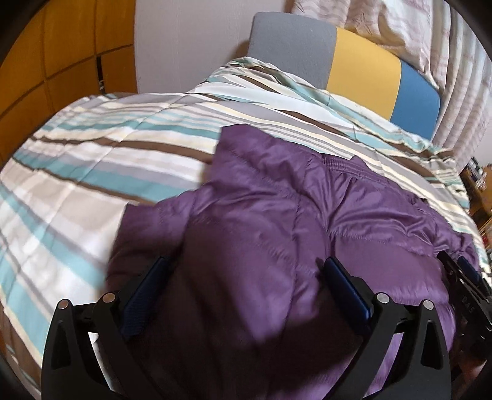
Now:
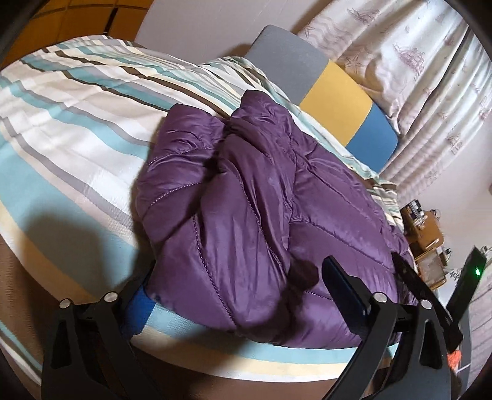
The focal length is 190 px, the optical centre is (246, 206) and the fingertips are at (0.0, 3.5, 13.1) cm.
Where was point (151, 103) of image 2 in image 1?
[118, 190]
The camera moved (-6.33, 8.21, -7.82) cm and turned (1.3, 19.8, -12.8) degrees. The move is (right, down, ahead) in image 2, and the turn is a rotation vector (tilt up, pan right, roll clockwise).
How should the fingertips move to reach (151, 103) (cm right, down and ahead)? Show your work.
Same point in image 1: (118, 190)
Lens distortion: significant, but it mostly cancels in the depth
Corrected for the turn = (118, 190) rotated by (-1.3, -19.8, 12.8) degrees = (-1, 141)
Disparity in x = -1 - 151 = -152 px
Pixels from centre = -1 - 246 = -247 px
Depth = (focal length * move right - pixels from centre * move ahead) / disparity = (190 * (-6.33) - (-247) * (-7.82)) / (-152) = (-1202.7 - 1931.54) / (-152) = -3134.24 / (-152) = 20.6 cm
Right of the camera ≈ -12.7 cm
Down from the camera ≈ -13.9 cm
From the fingertips = (right, down, depth) - fingertips = (-12.7, -13.9, 20.6) - (0.0, 3.5, 13.1) = (-12.7, -17.4, 7.5) cm
Between the fingers? no
